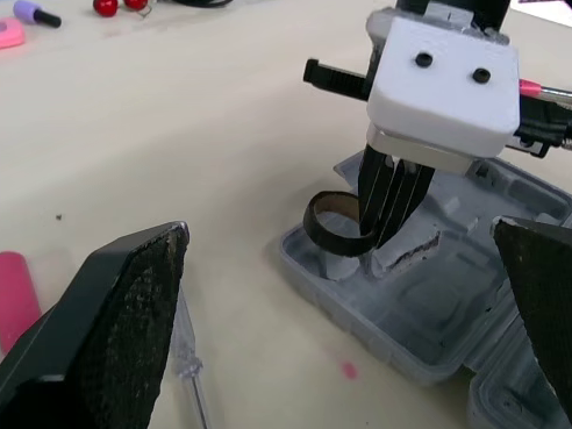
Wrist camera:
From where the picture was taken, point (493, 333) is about 8.8 inches away.
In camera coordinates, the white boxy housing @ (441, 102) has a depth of 5.2 inches.
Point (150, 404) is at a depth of 3.2 inches.
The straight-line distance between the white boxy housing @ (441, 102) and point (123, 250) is 3.9 inches.
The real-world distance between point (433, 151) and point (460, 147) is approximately 0.4 inches.
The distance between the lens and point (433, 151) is 5.6 inches.
